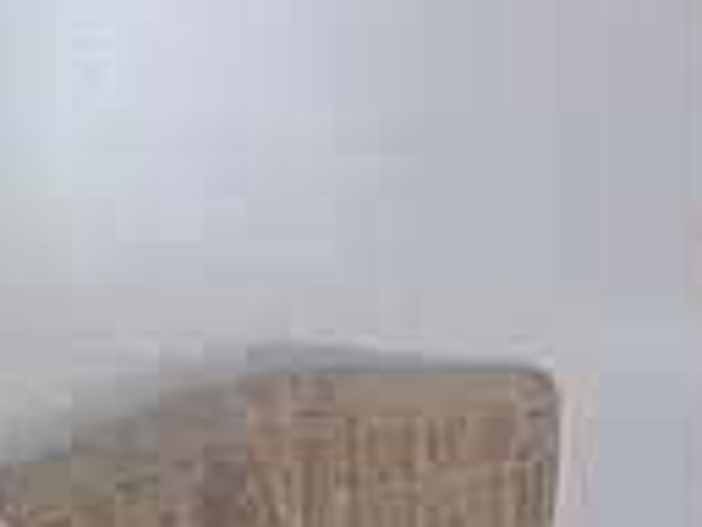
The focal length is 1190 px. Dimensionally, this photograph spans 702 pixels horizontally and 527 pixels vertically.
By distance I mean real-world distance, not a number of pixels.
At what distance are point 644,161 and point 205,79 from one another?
0.278 metres

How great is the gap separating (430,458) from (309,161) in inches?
3.95

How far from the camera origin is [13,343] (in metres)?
0.268

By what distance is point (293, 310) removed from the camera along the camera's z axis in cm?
34.5

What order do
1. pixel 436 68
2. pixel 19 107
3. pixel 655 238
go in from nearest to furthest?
pixel 19 107
pixel 436 68
pixel 655 238

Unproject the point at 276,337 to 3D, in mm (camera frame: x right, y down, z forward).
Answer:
(-21, 22, 339)

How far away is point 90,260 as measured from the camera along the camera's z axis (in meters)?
0.288

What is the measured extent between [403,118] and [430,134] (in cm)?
1.7

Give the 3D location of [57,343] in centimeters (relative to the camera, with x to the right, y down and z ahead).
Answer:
(-6.9, 1.9, 27.8)

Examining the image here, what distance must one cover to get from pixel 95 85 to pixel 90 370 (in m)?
0.068

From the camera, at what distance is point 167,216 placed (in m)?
0.308

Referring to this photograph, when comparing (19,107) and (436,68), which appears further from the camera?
(436,68)

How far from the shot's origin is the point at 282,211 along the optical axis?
34.4 cm

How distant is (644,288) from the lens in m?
0.540

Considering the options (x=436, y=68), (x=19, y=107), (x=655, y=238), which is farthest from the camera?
(x=655, y=238)

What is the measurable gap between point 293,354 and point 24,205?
99 mm

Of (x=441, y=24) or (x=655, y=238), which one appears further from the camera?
(x=655, y=238)

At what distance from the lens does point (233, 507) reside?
0.290 m

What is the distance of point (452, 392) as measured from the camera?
38.4 centimetres

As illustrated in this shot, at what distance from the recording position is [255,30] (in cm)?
33.8

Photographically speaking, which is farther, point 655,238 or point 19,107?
point 655,238

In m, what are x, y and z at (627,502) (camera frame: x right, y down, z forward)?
(0.123, 0.106, 0.519)

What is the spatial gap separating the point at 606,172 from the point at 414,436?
0.631 feet
